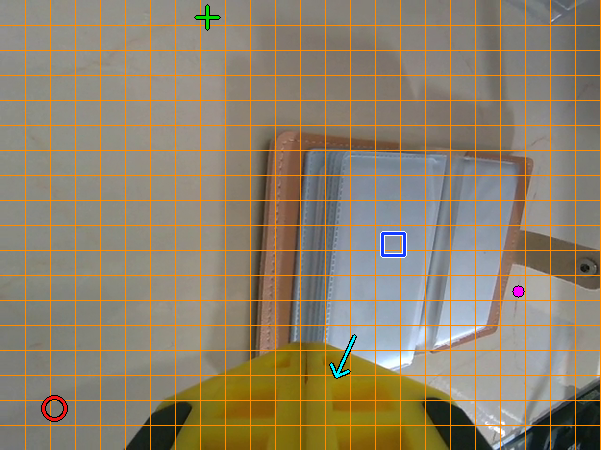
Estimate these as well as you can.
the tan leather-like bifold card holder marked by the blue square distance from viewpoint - 15 cm.
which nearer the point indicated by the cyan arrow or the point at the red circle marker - The point indicated by the cyan arrow.
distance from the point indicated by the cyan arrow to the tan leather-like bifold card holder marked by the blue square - 8 cm.
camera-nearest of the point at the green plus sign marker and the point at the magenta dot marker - The point at the green plus sign marker.
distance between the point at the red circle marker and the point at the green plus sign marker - 12 cm.
